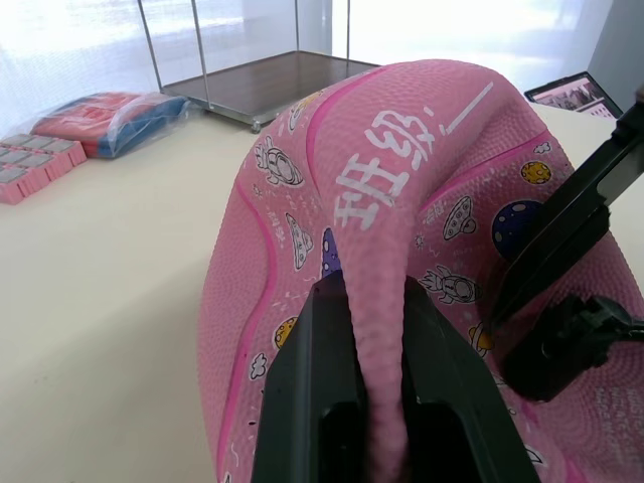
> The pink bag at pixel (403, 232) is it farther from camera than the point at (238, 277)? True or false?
False
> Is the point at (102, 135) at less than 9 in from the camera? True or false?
False
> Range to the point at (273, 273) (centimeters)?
12.6
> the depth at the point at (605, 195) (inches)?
4.9
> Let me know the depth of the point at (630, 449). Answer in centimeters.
12.5
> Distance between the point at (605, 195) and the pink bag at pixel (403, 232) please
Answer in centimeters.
9.9
